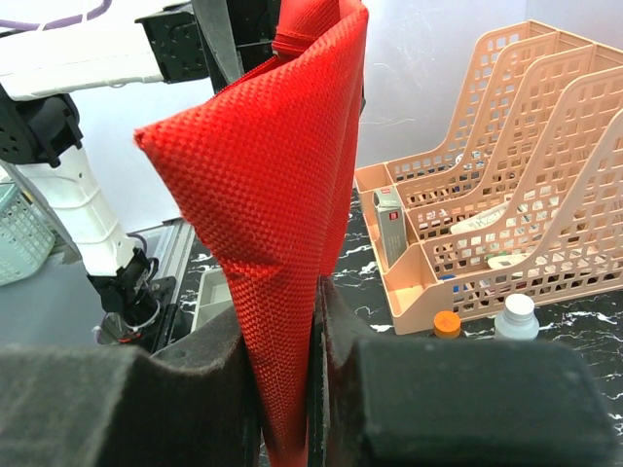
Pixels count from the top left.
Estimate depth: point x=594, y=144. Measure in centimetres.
46.2
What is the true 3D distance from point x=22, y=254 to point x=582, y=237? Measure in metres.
1.068
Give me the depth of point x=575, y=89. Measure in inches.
16.3
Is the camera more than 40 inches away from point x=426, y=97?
no
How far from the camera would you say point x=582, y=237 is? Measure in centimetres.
44.9
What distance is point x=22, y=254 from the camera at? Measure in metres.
0.866
